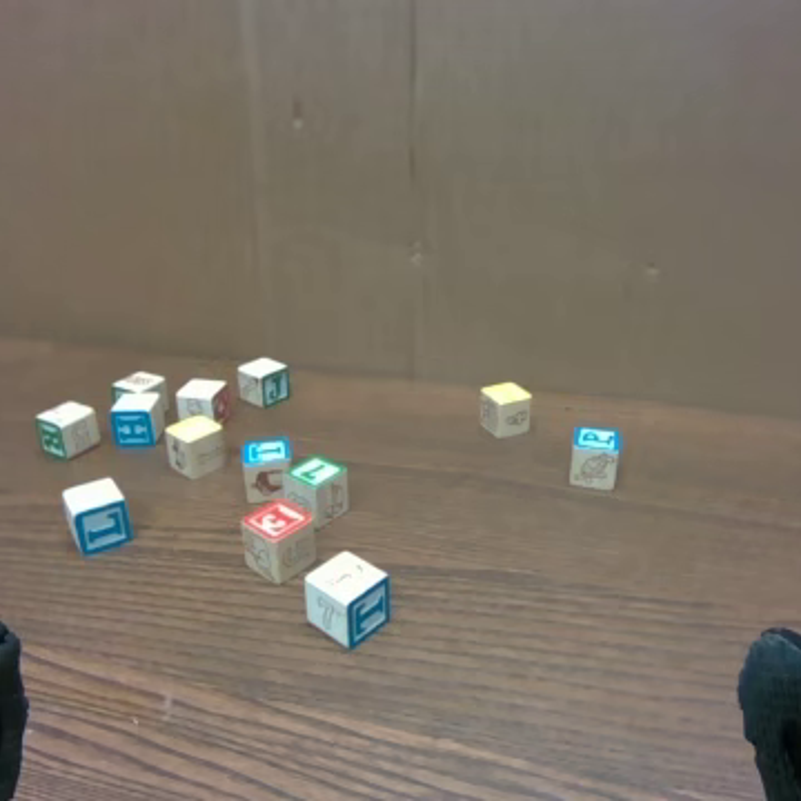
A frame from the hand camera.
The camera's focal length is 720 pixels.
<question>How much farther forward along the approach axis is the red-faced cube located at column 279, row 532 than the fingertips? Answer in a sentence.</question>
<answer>For the fingertips to be even with the red-faced cube located at column 279, row 532, the arm must advance 0.254 meters.</answer>
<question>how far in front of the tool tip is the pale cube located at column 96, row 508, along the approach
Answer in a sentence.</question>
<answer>Projected onto the approach axis, the distance from the fingertips to the pale cube located at column 96, row 508 comes to 0.280 meters.</answer>
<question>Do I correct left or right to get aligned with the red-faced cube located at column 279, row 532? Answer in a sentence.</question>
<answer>With the gripper as reference, the red-faced cube located at column 279, row 532 sits to the left.</answer>
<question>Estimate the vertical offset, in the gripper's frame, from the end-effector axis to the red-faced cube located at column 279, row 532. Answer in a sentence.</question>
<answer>In the end effector's frame, the vertical correction needed to align with the red-faced cube located at column 279, row 532 is 0.158 meters down.</answer>
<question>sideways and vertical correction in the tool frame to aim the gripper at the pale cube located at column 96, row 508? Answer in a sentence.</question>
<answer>The sideways and vertical offset from the gripper's axis to the pale cube located at column 96, row 508 is 0.177 meters to the left and 0.161 meters down.</answer>
